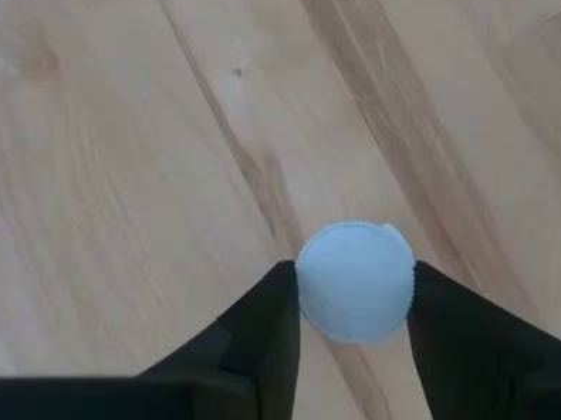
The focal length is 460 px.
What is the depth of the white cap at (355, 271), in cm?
10.2
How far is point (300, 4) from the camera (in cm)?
16.5
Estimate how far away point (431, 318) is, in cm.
8.7
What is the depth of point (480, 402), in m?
0.068
